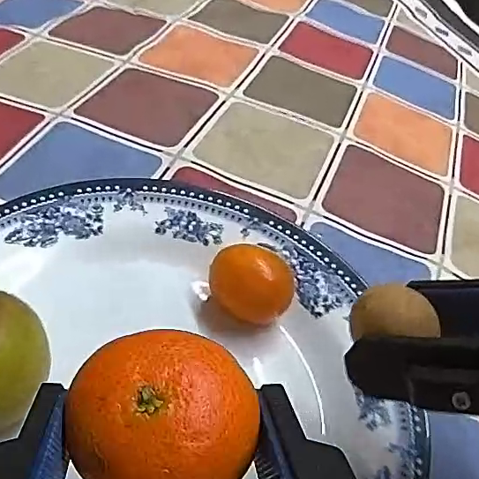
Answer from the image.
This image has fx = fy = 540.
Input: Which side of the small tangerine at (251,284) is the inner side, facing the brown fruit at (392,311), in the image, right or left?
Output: right
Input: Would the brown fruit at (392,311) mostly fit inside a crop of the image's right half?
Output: yes
